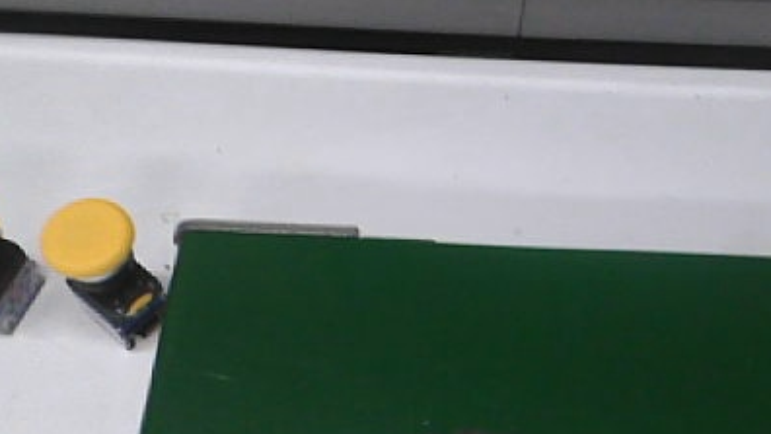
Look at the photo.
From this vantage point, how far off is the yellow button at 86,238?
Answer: 39.9 cm
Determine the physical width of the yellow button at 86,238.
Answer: 3.7 cm
